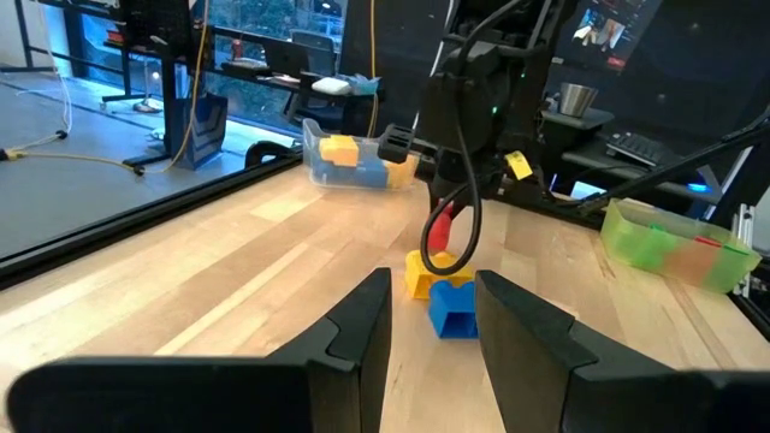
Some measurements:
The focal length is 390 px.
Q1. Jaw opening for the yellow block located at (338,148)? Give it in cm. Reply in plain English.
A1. Roughly 6.1 cm.

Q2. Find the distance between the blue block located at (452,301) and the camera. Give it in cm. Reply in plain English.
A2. The camera is 36.5 cm from the blue block located at (452,301).

